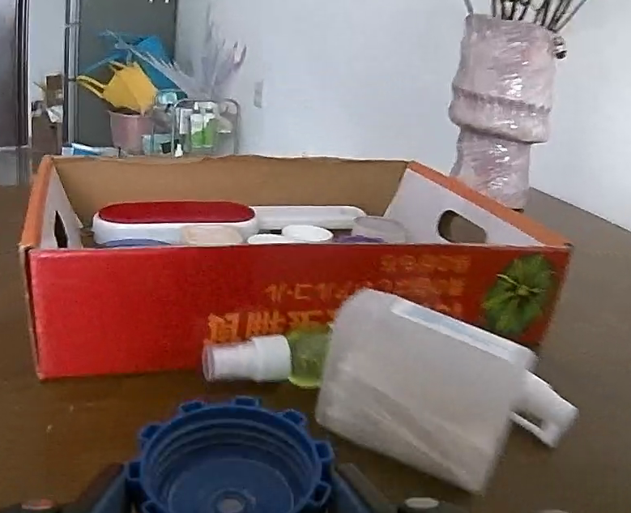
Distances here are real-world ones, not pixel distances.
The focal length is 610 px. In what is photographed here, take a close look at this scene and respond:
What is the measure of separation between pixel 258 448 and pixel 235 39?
229.5 centimetres

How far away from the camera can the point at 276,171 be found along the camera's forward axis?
52.2cm

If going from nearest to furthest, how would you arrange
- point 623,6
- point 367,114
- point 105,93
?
1. point 623,6
2. point 367,114
3. point 105,93

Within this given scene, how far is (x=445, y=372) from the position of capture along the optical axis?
0.235 meters

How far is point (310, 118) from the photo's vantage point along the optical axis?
5.675 ft

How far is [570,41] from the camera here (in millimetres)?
863

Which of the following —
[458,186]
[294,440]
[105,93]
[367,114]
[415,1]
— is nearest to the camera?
[294,440]

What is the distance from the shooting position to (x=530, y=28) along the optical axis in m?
0.669

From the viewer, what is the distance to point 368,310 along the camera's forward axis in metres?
0.250

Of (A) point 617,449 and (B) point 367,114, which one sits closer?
(A) point 617,449

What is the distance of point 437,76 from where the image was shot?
48.41 inches

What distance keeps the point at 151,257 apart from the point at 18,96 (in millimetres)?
4671

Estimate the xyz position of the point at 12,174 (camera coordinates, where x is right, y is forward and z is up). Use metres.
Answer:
(-1.976, 3.635, 0.588)

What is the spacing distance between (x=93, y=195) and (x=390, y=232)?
24.4cm

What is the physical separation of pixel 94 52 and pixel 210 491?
10.097 ft

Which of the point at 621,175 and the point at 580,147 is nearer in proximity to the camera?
the point at 621,175

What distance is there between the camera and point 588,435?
0.298 meters

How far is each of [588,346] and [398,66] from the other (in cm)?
106.0

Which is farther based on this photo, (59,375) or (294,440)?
(59,375)

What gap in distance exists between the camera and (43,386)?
27.6cm

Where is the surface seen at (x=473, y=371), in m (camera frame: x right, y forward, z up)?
(0.064, 0.233, -0.044)

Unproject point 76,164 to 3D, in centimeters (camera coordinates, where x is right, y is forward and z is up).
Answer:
(-18.9, 45.7, 7.8)
